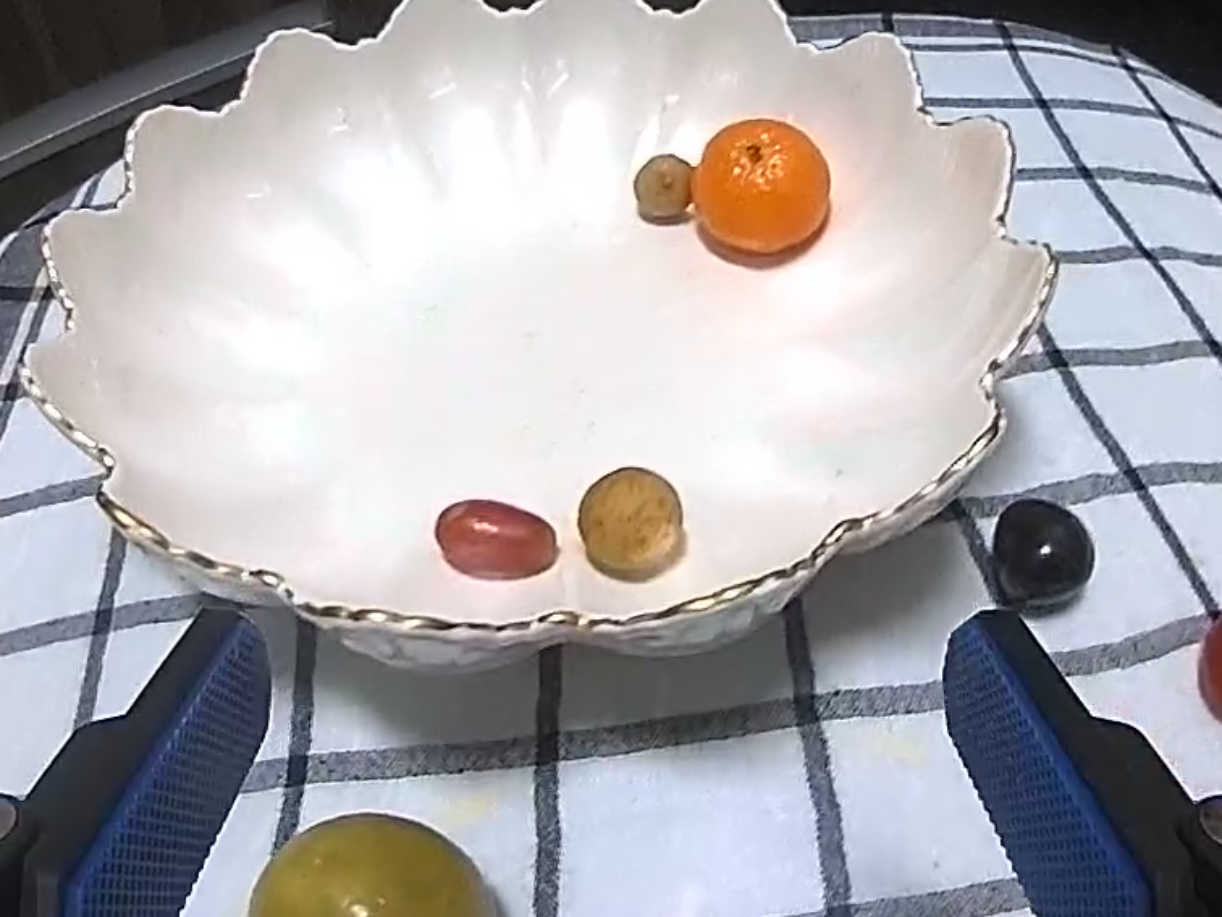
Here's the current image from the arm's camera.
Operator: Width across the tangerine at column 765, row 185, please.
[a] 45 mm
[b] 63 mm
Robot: a
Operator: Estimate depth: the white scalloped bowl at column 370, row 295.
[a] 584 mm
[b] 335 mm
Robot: b
